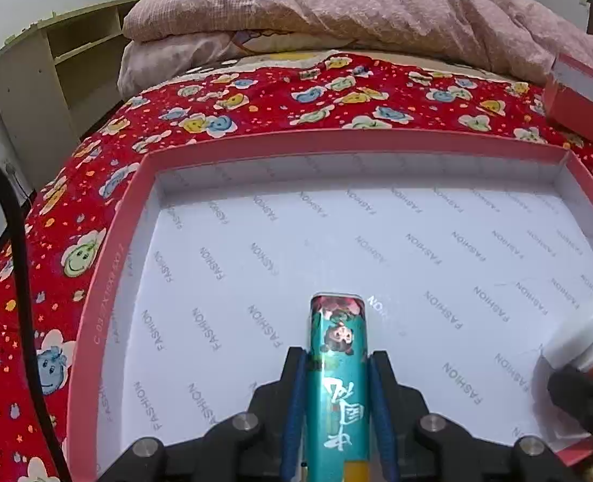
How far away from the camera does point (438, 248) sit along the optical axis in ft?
0.53

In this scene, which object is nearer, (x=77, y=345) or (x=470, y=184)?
(x=77, y=345)

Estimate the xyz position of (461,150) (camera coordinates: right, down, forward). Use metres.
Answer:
(0.097, -0.057, 0.177)

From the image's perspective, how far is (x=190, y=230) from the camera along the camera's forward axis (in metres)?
0.18

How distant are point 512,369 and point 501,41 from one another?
0.66 m

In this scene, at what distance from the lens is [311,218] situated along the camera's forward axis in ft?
0.58

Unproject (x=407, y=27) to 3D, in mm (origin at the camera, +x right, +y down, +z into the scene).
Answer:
(197, -420, 514)

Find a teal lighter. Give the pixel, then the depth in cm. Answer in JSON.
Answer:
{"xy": [340, 392], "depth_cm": 11.0}

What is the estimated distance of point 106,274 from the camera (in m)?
0.13

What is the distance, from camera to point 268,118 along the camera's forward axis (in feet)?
0.96

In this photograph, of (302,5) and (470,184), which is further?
(302,5)

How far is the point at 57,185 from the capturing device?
27.6 cm

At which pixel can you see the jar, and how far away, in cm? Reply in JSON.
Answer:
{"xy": [590, 344], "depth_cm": 8.4}

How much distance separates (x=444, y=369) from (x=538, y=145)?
0.531 ft

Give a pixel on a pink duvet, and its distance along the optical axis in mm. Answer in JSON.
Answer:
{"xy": [375, 10], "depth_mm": 511}

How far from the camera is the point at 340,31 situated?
53.5cm

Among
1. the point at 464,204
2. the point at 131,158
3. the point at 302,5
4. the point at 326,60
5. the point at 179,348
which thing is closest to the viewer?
the point at 179,348

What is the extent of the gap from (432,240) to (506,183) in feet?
0.27

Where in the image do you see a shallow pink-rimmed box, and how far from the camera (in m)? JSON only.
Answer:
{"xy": [359, 153], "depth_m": 0.182}

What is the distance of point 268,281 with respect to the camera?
0.15 metres

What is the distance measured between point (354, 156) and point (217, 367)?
0.13 metres
